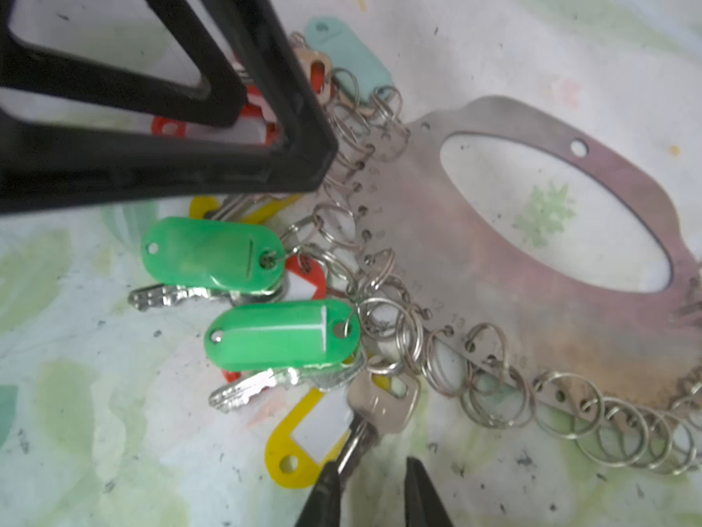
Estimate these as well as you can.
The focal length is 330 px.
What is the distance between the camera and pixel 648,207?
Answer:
From the lens, pixel 648,207 is about 147 millimeters away.
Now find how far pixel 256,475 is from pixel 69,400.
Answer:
As the crow flies, pixel 69,400 to pixel 256,475 is 64 millimeters.
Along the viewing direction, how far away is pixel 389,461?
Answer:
Seen from the camera, pixel 389,461 lies at a depth of 108 millimeters.
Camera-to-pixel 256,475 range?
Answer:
The z-distance from the camera to pixel 256,475 is 105 millimeters.
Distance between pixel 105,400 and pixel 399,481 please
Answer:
The estimated distance from pixel 399,481 to pixel 105,400 is 100 millimeters.
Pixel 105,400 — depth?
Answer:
The depth of pixel 105,400 is 109 millimeters.
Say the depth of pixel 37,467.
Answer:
Along the camera's viewing axis, pixel 37,467 is 102 millimeters out.
